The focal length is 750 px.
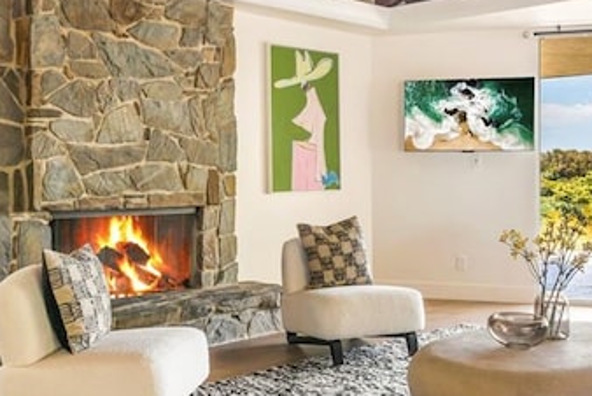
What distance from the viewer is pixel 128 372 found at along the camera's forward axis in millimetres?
3108

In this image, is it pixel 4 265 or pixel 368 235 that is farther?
pixel 368 235

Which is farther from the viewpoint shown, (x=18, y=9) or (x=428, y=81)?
(x=428, y=81)

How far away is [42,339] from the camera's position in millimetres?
3194

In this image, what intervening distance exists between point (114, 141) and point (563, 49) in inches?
169

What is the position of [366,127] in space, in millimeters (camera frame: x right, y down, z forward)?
(692, -700, 7430)

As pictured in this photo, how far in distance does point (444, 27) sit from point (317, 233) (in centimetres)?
289

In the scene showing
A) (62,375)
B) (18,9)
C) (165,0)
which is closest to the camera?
(62,375)

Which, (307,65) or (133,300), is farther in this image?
(307,65)

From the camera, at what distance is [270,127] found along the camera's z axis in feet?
20.9

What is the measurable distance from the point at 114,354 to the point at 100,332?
234mm

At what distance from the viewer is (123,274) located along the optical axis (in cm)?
528

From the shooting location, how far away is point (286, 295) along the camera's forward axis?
15.9 feet

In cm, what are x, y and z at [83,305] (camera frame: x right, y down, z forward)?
(-93, 47, 325)

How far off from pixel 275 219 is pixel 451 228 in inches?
71.0

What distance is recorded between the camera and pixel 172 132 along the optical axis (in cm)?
542

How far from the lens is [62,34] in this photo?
4.65m

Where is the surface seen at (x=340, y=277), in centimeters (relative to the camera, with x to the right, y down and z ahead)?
(28, 50, 482)

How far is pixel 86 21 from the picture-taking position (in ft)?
15.7

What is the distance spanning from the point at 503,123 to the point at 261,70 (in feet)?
7.46

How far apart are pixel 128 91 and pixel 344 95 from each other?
2.59m

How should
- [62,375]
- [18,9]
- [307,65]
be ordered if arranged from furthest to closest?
[307,65] > [18,9] > [62,375]

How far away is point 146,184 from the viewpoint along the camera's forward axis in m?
5.24
